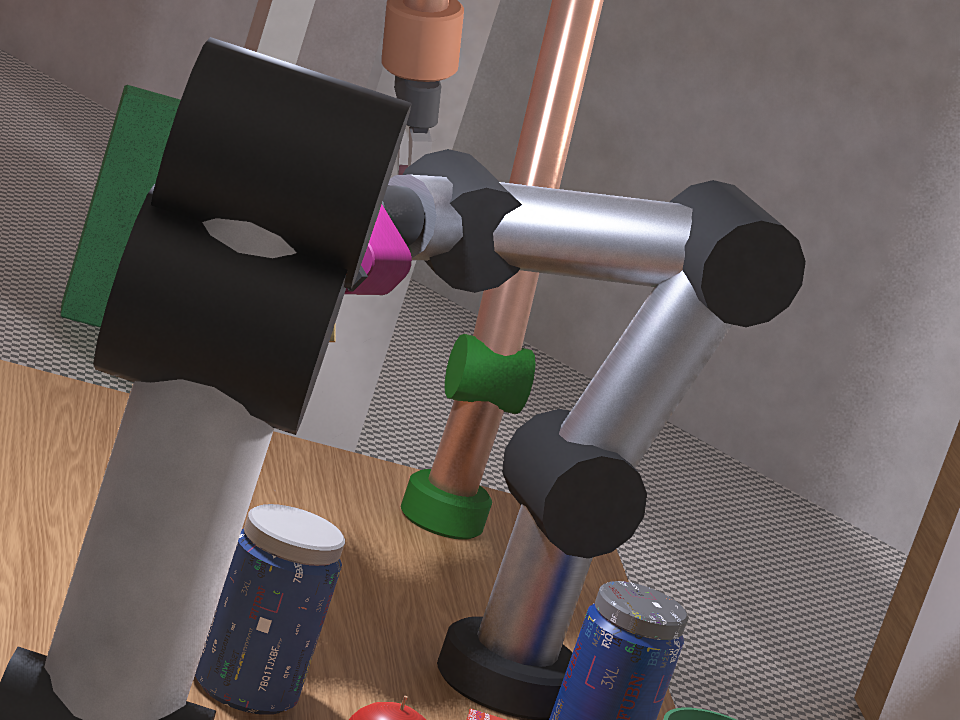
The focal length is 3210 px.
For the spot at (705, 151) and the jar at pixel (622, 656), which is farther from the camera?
Probably the spot at (705, 151).
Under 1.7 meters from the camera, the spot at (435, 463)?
Nope.
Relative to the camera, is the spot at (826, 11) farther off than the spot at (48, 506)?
Yep.
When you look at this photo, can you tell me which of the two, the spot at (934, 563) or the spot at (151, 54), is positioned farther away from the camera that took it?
The spot at (151, 54) is further.
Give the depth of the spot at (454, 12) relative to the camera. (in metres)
3.03 meters or so.
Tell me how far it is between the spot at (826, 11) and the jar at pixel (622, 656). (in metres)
3.19 meters or so.
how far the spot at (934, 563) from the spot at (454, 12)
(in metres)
1.65 meters or so.
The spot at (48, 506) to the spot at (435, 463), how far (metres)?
0.38 meters or so.
